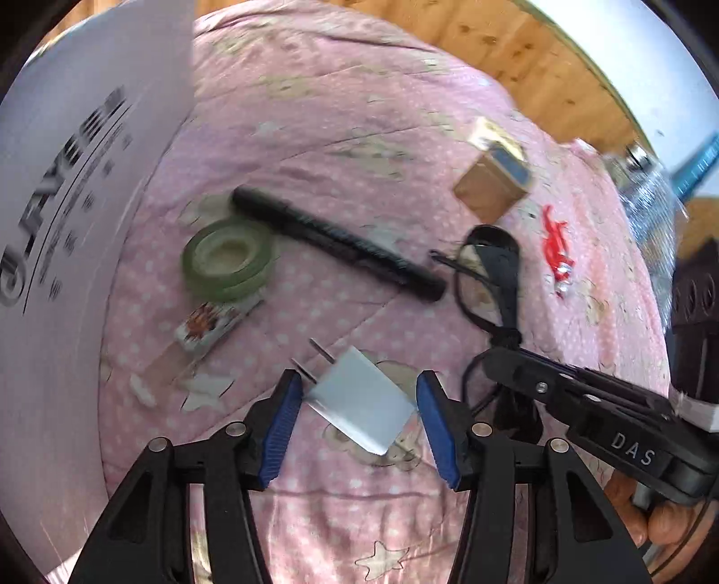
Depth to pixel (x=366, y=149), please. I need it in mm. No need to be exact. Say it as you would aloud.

One hundred ninety-three millimetres.

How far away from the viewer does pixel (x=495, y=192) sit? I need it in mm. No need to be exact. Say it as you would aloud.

One hundred eighty-three millimetres.

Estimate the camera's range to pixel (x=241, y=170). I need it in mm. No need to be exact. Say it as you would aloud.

One hundred fifty-two millimetres.

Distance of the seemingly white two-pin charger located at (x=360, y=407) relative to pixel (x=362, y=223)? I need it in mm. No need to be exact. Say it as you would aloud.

One hundred eight millimetres.

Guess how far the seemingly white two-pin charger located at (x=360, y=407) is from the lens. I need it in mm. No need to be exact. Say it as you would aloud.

One hundred eleven millimetres.

